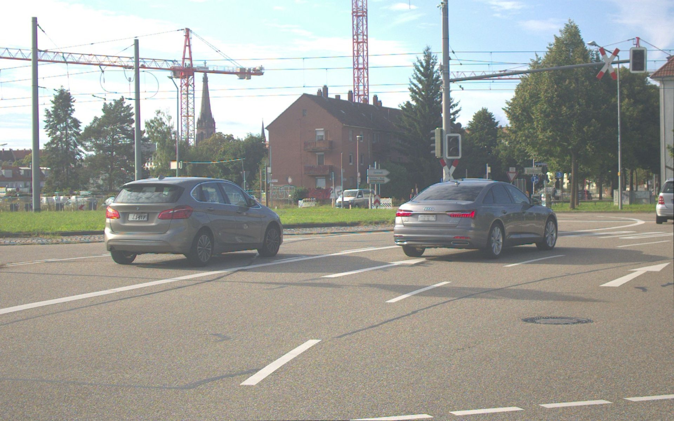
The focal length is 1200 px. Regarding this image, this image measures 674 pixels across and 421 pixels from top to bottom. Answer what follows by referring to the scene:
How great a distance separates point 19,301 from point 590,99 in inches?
2558

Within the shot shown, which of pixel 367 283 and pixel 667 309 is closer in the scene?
pixel 667 309

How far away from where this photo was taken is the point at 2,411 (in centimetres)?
795

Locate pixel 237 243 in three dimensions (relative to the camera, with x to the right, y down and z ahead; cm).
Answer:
(-176, 67, 2175)

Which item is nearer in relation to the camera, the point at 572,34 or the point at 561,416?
the point at 561,416

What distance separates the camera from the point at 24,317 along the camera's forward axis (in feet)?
44.0

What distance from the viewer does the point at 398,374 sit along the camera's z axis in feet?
31.4

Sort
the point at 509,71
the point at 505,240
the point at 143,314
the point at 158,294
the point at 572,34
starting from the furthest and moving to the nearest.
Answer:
the point at 572,34 → the point at 509,71 → the point at 505,240 → the point at 158,294 → the point at 143,314

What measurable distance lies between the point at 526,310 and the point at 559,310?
39 cm

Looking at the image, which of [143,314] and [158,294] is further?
[158,294]

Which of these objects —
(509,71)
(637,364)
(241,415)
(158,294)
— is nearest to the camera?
(241,415)

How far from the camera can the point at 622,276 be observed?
18460 millimetres

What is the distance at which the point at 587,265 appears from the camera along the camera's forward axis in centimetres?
2080

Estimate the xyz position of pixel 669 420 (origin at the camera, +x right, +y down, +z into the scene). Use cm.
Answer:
(218, 139, 785)

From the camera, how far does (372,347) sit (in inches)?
435

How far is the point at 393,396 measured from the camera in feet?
28.3

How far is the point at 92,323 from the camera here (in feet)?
42.3

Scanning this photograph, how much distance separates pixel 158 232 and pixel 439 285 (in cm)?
534

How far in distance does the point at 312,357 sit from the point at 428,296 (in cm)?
572

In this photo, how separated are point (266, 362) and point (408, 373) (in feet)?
4.03

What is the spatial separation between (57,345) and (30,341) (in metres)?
0.43

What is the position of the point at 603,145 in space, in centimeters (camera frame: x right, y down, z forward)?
(1671, -376, 7487)

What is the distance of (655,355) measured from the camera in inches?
421
